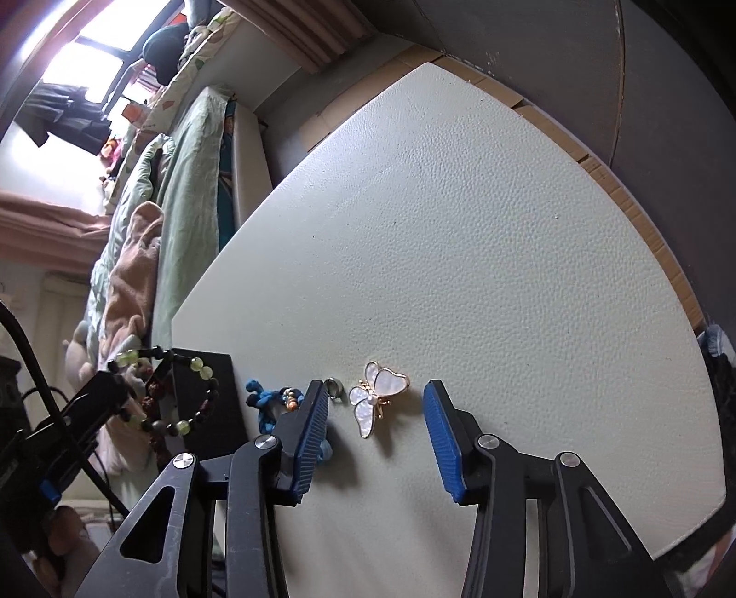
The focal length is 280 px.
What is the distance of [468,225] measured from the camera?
0.129 metres

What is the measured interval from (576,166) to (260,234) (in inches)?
9.38

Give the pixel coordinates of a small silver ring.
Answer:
(335,387)

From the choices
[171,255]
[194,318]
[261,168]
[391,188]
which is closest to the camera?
[391,188]

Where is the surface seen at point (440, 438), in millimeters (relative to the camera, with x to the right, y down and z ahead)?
(23, 41, 88)

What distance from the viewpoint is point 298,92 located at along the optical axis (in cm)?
112.0

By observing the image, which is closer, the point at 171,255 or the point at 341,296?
the point at 341,296

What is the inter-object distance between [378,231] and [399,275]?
32mm

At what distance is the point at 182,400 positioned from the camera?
0.546 feet

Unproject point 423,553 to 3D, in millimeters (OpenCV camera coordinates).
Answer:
(27, 126, 110)

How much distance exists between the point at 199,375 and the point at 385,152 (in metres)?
0.212

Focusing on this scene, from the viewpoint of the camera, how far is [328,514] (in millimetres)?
146

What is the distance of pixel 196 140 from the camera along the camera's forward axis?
1.952 ft

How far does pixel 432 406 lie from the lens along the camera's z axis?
10.3cm

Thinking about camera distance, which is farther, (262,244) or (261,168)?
(261,168)

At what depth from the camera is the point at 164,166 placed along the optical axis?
612 mm

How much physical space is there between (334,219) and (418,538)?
19.9 centimetres

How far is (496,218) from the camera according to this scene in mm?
121

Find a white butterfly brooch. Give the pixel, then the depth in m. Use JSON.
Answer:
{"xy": [375, 398], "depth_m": 0.135}
